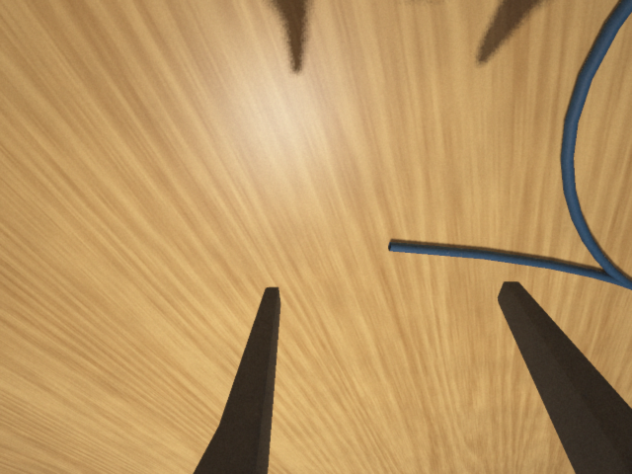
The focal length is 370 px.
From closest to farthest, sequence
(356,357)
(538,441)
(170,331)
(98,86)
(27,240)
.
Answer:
(98,86) < (27,240) < (170,331) < (356,357) < (538,441)

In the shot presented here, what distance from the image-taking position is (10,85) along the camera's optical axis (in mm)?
170

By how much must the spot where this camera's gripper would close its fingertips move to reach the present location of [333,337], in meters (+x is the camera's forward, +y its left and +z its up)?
(0.186, 0.009, -0.064)

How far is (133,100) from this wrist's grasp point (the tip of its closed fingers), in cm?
14.8

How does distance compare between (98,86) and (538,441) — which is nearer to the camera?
(98,86)

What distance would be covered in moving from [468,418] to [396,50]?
0.399m

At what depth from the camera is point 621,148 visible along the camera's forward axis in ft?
0.657

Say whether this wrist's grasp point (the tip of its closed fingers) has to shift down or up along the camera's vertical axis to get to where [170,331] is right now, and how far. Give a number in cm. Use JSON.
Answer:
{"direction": "down", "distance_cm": 5.7}

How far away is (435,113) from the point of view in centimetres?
18.4

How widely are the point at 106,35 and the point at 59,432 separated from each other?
43.3 centimetres

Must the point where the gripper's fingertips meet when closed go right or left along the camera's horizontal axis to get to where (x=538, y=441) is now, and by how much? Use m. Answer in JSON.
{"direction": "right", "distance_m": 0.253}

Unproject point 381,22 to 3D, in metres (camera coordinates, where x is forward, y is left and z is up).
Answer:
(0.158, -0.028, 0.091)

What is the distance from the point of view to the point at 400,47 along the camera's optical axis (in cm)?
16.5

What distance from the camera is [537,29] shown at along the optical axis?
161 mm

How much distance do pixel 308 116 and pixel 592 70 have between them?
13.0cm

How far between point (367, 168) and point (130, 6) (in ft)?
0.422

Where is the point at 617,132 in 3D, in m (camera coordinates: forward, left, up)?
(0.194, -0.157, 0.054)

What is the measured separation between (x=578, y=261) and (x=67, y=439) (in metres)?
0.532

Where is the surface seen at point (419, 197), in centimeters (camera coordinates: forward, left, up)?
(21.7, -6.0, 2.3)

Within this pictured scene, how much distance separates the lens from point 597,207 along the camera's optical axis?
8.89 inches

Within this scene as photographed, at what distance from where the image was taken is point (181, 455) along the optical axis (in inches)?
18.12

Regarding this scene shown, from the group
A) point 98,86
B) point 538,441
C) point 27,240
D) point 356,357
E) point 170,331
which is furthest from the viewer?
point 538,441

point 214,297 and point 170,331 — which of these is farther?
point 170,331

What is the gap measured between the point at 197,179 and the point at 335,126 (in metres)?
0.081

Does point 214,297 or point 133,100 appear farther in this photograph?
point 214,297

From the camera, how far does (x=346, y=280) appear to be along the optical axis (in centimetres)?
26.2

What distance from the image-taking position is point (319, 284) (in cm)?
26.4
